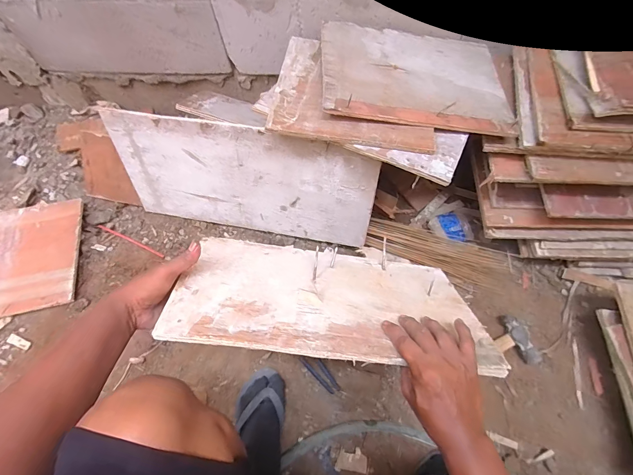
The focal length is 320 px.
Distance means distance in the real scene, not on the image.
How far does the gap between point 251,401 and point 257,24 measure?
3.058 ft

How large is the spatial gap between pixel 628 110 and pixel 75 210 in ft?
4.305

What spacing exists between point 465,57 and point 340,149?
0.402 meters

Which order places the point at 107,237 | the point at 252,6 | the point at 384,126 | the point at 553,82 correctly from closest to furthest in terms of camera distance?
the point at 384,126, the point at 553,82, the point at 252,6, the point at 107,237

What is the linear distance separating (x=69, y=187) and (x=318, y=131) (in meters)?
0.875

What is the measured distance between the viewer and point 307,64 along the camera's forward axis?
0.734 meters

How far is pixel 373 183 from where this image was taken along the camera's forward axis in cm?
71.6

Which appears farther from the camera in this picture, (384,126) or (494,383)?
(494,383)

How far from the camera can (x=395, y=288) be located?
0.517 meters

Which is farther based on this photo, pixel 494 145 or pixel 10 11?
pixel 10 11

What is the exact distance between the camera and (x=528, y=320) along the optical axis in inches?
31.49

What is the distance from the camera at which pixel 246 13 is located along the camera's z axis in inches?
31.99

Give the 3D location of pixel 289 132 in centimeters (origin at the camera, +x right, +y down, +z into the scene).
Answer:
(-5.3, -20.8, 62.8)

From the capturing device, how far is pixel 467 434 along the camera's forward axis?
34.3 centimetres

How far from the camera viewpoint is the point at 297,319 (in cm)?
41.7

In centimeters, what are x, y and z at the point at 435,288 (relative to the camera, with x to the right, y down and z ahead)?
(19.6, 8.4, 52.5)

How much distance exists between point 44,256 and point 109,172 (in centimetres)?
28.6

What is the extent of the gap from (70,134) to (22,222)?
35.0 cm

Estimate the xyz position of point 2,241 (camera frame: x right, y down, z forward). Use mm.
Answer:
(-861, 12, 873)

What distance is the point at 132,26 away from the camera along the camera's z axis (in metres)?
0.875

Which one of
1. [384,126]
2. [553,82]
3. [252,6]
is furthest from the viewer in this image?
[252,6]

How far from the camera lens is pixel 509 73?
30.61 inches

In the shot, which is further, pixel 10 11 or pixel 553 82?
pixel 10 11
